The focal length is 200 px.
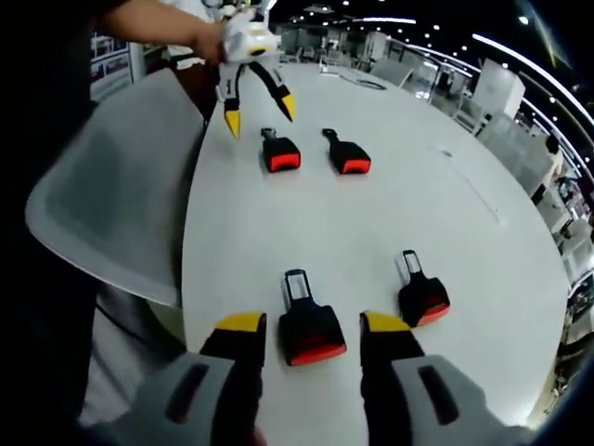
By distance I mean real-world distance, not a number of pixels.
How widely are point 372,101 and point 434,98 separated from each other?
532.5 cm

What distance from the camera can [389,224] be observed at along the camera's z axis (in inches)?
9.32

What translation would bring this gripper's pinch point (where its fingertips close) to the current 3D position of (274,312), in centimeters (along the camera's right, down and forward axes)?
(-3.1, 1.6, 4.0)

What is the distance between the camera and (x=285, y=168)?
281 mm

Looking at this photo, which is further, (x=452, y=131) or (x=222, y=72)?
(x=452, y=131)

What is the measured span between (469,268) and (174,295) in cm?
37.6

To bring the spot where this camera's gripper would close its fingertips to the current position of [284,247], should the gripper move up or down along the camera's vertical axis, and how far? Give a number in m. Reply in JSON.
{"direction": "up", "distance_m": 0.040}

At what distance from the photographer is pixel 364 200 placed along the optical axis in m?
0.260

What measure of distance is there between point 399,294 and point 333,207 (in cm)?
13.2

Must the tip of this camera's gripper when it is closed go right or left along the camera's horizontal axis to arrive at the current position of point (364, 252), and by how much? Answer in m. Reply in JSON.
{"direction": "right", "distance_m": 0.063}

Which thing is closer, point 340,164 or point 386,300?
point 386,300

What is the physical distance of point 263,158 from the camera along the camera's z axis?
0.302 m

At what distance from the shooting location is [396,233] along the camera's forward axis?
0.229 metres

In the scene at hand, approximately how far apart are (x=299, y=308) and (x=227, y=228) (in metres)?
0.125

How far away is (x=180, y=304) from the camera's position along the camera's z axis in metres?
0.171

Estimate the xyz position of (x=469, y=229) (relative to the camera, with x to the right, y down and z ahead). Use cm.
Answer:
(27.9, 0.5, 24.4)

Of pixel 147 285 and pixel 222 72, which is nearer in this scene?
pixel 147 285

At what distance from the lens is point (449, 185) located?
12.28 inches

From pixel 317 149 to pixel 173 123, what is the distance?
0.928ft

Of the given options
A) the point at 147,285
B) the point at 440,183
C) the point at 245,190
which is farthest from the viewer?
the point at 440,183

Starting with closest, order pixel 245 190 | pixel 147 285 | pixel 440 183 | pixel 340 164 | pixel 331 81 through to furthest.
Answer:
pixel 147 285 → pixel 245 190 → pixel 340 164 → pixel 440 183 → pixel 331 81

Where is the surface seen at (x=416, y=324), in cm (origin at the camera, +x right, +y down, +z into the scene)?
(10.7, 9.3, 14.8)

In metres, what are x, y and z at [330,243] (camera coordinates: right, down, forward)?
(0.030, 0.019, 0.214)

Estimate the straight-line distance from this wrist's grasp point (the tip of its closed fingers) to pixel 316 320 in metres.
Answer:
0.018

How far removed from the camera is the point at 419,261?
0.675 ft

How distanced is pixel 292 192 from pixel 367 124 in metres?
0.331

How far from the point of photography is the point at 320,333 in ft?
0.432
